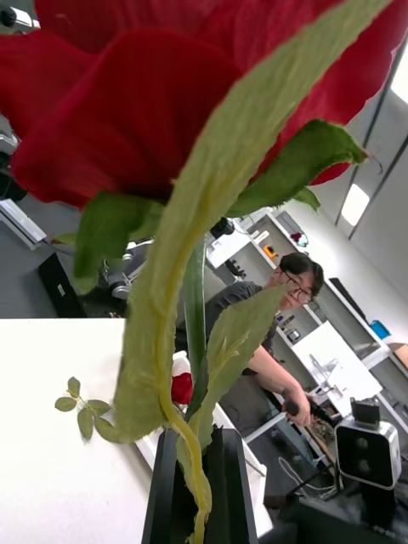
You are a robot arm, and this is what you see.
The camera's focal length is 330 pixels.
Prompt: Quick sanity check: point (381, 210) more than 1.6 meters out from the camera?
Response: yes

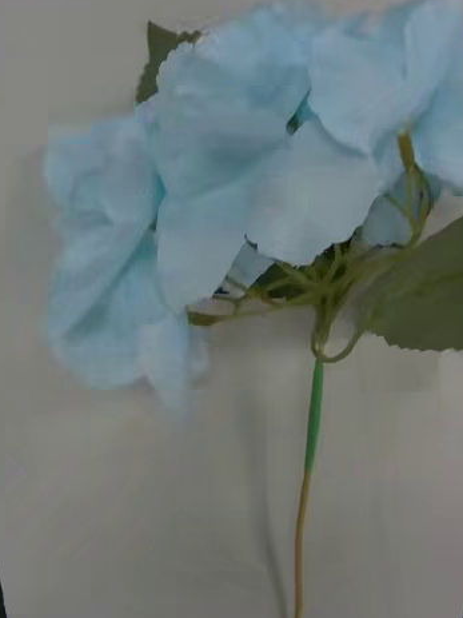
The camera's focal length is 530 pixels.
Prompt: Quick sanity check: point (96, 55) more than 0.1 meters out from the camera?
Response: yes

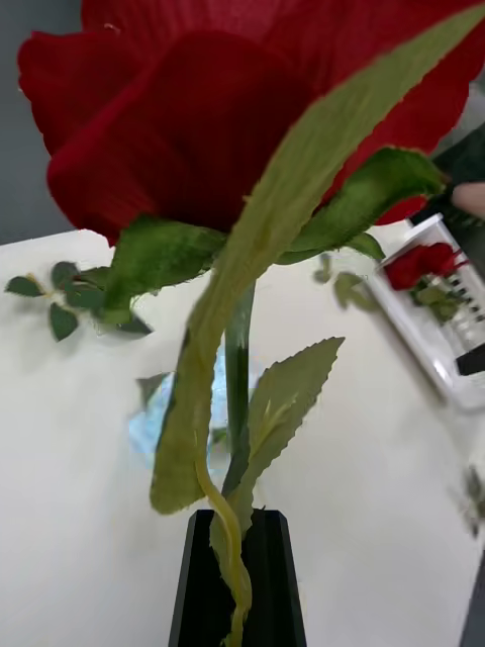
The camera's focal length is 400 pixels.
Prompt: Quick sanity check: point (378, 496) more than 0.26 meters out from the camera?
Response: yes

